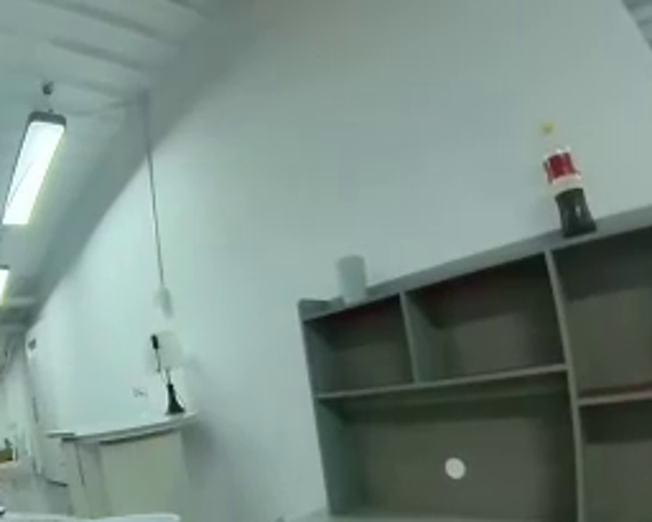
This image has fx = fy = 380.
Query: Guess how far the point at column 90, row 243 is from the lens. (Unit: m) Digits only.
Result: 2.60
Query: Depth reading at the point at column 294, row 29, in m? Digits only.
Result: 1.41
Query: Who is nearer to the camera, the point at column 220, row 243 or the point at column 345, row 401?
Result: point at column 345, row 401
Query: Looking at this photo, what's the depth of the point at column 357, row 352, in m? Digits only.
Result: 1.05
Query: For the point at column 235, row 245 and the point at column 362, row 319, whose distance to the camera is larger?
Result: point at column 235, row 245
